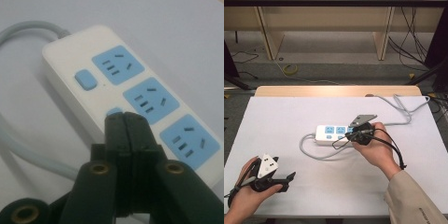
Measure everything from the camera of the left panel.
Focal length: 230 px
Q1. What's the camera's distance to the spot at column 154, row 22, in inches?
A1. 10.8 in

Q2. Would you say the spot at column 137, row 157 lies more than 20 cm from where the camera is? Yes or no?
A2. no

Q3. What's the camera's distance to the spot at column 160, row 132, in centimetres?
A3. 16.7 cm

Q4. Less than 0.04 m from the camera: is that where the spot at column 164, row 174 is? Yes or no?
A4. no

